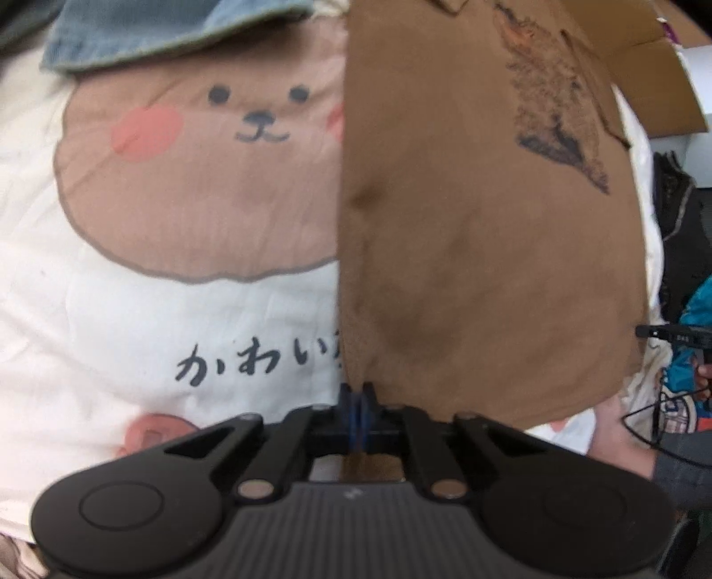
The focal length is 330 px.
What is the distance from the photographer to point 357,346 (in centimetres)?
17.3

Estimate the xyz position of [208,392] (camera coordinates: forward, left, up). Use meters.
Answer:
(0.139, 0.066, -0.036)

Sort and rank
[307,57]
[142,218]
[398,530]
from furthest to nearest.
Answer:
1. [307,57]
2. [142,218]
3. [398,530]

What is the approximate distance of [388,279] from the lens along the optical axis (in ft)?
0.595

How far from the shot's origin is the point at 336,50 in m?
0.157

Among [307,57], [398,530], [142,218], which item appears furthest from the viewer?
[307,57]

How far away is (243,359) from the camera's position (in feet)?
0.477

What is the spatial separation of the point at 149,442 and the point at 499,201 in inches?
10.29

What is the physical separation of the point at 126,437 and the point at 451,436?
0.140 metres

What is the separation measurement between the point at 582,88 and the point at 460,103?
0.317 meters

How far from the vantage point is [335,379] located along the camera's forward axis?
168 millimetres

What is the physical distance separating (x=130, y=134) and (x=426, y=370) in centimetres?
21.3

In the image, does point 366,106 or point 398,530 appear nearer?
point 398,530

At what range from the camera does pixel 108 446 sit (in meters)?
0.116

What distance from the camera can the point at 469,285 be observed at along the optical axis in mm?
206

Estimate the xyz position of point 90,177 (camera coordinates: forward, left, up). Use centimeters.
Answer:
(10.7, 12.2, 6.3)

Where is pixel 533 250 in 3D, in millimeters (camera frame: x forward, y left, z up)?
(230, -144, 50)

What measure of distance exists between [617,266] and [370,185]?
1.116ft

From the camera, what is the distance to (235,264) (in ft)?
0.467

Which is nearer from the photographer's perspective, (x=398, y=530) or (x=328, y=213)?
(x=398, y=530)

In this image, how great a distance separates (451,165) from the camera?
0.192 meters

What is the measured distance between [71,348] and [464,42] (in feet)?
1.122

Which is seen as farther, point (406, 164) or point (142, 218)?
point (406, 164)
